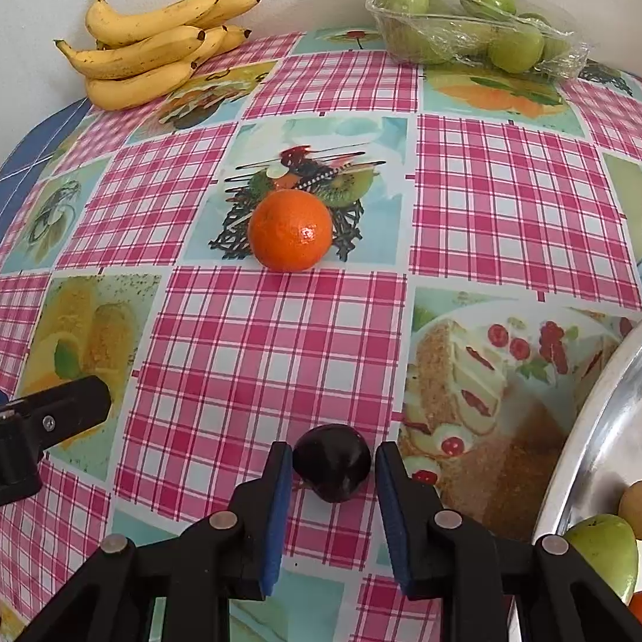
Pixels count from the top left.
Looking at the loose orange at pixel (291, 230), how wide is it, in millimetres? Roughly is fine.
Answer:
36 mm
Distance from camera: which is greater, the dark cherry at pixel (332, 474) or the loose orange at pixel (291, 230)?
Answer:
the loose orange
